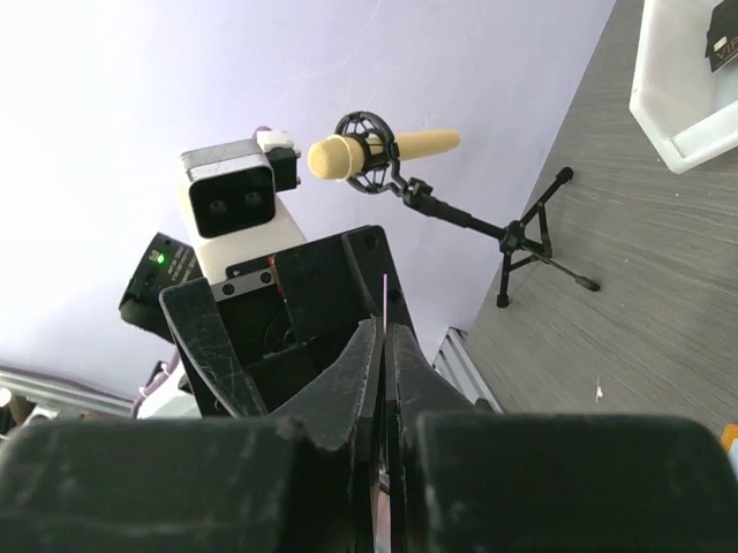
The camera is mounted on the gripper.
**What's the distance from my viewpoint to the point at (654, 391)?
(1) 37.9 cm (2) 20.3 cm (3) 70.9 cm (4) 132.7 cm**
1

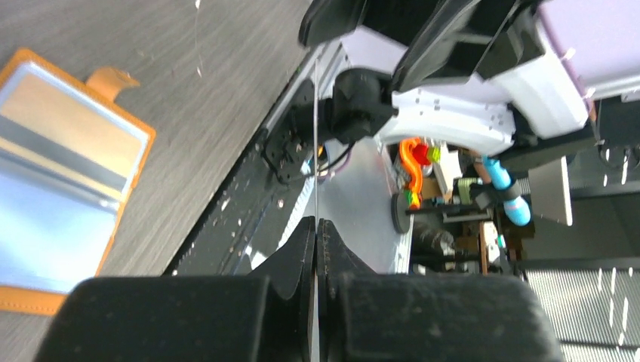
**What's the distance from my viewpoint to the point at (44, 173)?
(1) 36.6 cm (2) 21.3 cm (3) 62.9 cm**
2

